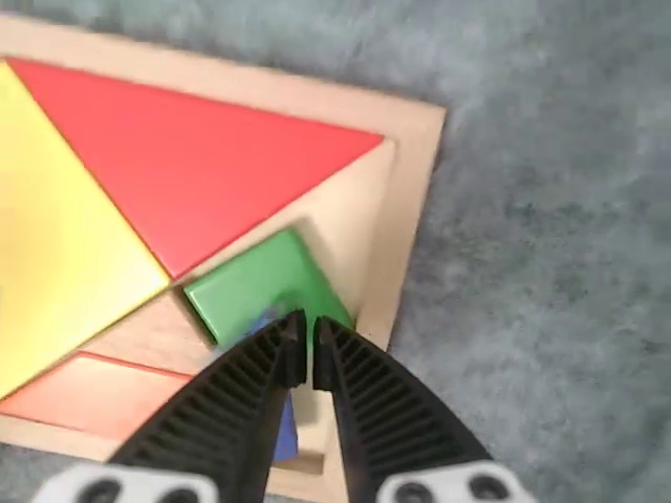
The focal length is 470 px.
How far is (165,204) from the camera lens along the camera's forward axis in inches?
5.22

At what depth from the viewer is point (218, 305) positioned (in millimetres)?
135

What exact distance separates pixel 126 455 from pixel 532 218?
4.58 inches

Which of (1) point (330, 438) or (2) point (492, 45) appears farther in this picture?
(1) point (330, 438)

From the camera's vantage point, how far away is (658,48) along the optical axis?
125mm

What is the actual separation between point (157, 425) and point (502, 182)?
106 mm

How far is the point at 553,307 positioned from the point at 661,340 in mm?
34

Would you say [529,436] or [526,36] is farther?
[529,436]

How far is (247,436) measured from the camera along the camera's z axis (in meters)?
0.086

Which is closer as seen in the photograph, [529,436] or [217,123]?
[217,123]

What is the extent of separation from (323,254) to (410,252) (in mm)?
26

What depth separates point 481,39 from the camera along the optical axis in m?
0.127

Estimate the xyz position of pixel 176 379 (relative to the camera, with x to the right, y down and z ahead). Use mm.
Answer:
(-46, 40, 144)

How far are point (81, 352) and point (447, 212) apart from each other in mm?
118

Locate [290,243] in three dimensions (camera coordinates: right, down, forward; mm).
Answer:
(-11, -1, 133)

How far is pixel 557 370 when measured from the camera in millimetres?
146

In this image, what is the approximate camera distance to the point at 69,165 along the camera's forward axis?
13.1 centimetres

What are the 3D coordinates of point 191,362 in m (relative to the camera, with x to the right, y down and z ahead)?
(-0.042, 0.035, 0.144)

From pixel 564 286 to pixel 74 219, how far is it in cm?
14.2

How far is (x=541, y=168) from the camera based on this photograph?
13.4 cm

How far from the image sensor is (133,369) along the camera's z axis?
0.145 meters
